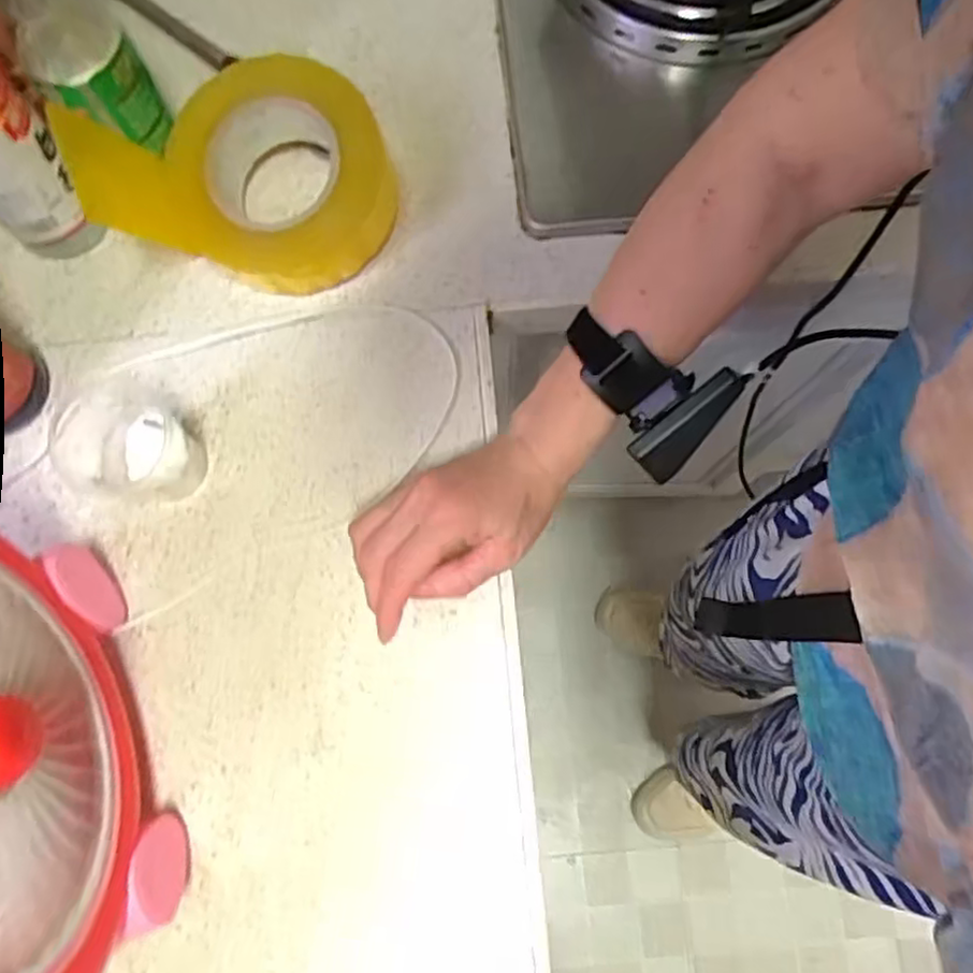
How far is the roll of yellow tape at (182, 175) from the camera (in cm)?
46.4
